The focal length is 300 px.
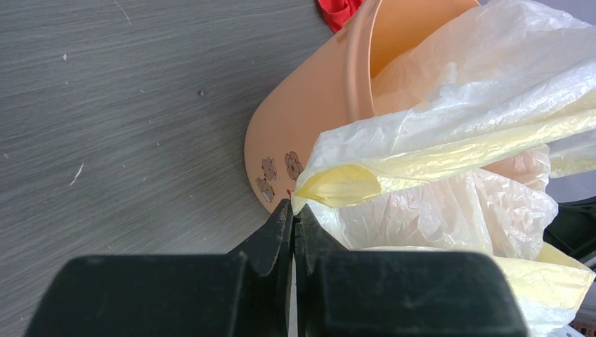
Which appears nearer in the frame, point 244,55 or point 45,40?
point 45,40

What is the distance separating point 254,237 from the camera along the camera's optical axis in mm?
95

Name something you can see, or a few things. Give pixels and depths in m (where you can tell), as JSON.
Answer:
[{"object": "film", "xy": [450, 158]}, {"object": "bin", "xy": [310, 119], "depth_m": 0.246}]

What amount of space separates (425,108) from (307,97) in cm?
12.4

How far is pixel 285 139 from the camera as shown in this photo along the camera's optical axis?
28.3 centimetres

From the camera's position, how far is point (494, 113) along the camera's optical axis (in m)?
0.138

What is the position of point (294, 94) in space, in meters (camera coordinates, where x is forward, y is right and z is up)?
(0.276, -0.003, 0.069)

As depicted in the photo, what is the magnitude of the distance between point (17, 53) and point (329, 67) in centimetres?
30.4

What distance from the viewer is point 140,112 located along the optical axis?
34.3 cm

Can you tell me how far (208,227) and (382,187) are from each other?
0.280 meters

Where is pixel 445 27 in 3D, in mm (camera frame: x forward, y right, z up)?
(276, 135, 131)

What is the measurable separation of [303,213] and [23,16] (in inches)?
14.43

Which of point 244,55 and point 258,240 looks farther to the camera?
point 244,55

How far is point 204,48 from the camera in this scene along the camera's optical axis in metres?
0.395

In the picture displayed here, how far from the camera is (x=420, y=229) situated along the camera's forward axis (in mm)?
223

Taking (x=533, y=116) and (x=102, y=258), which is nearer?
(x=102, y=258)

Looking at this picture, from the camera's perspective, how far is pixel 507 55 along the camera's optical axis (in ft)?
0.745

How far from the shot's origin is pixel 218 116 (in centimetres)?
39.1
